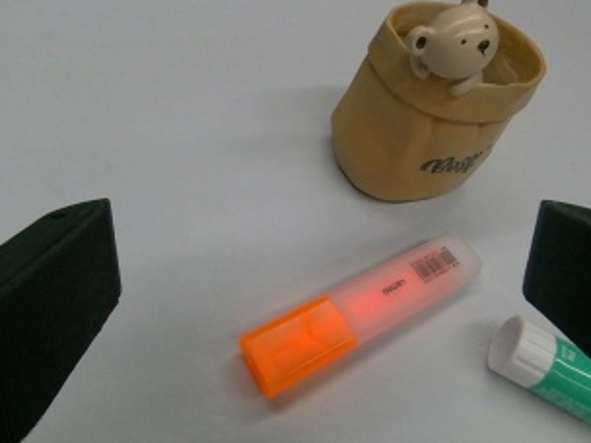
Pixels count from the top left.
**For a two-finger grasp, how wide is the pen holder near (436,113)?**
My estimate is 0.097 m.

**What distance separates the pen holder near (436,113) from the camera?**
Roughly 0.177 m.

